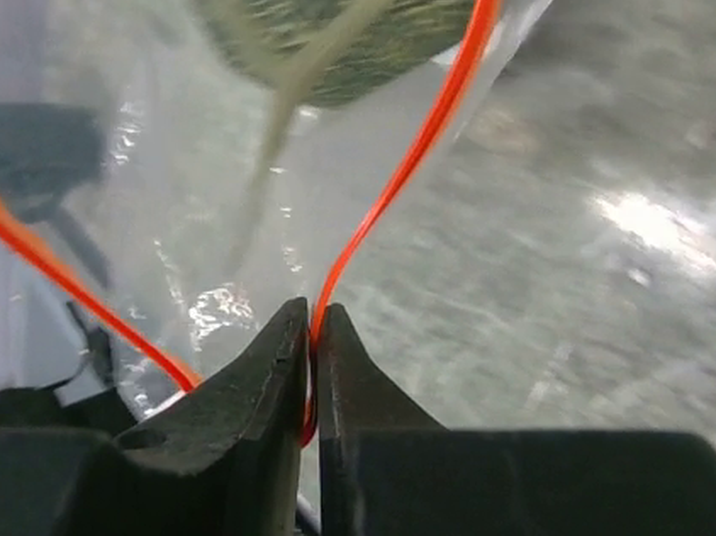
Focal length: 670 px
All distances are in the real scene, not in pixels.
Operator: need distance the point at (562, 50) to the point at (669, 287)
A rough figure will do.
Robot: 10 centimetres
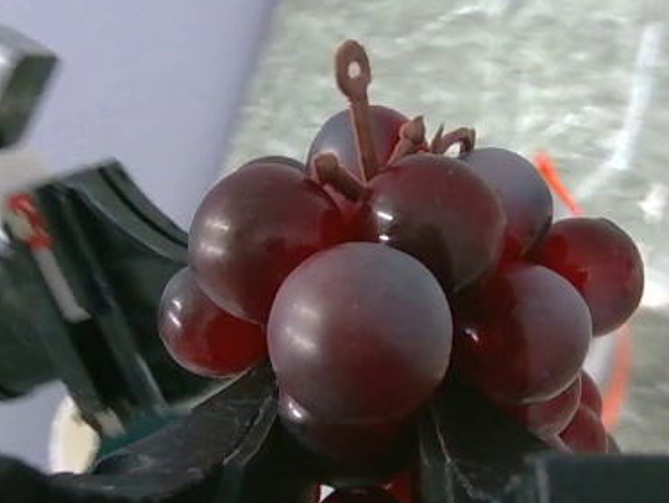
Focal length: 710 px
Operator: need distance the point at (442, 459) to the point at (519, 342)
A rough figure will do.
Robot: 3 centimetres
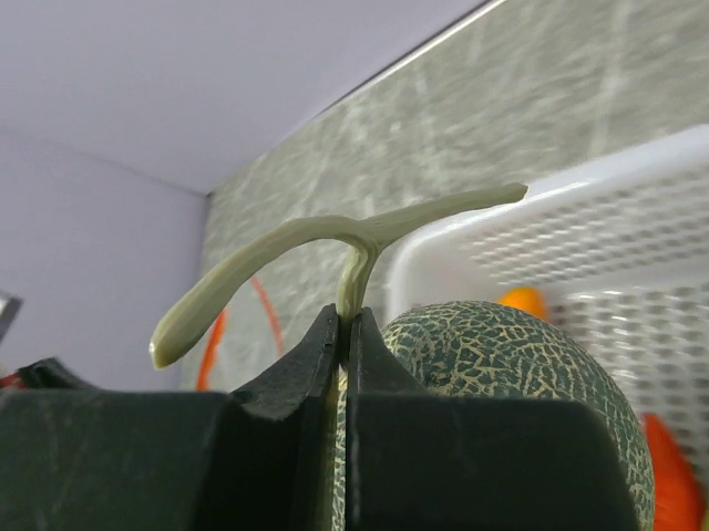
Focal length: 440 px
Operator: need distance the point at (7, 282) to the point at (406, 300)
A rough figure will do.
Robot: 69 centimetres
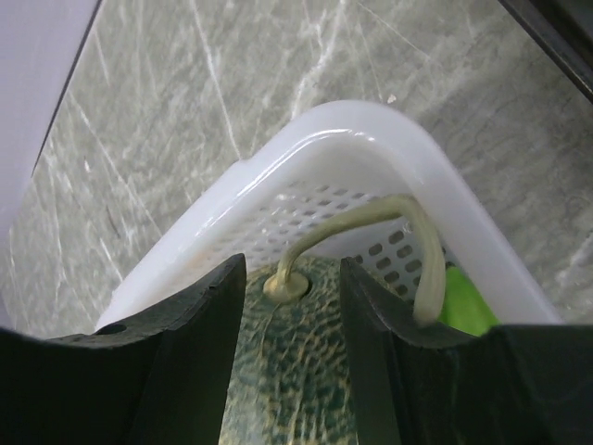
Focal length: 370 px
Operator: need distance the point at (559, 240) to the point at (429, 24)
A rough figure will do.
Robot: 13 centimetres
